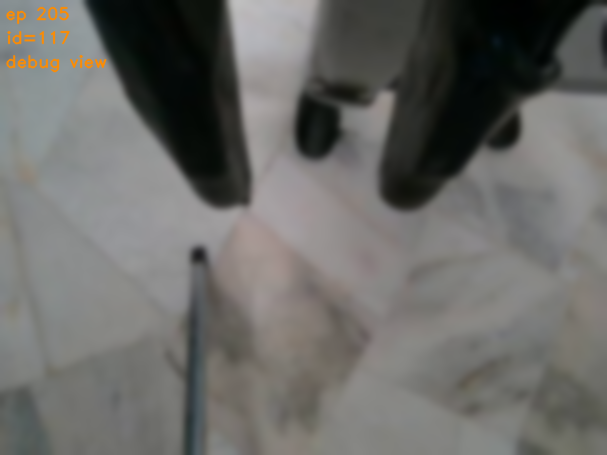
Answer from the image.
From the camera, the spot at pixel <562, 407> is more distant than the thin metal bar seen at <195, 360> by 234 millimeters.
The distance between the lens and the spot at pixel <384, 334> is 644 millimeters.
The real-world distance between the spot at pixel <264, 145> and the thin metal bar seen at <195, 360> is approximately 342 millimeters.
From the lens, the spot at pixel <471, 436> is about 668 millimeters away.
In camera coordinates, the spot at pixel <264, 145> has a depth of 612 millimeters.
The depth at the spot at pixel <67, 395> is 623 millimeters.
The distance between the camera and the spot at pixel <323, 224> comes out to 627 millimeters.
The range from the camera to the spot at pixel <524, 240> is 646 millimeters.
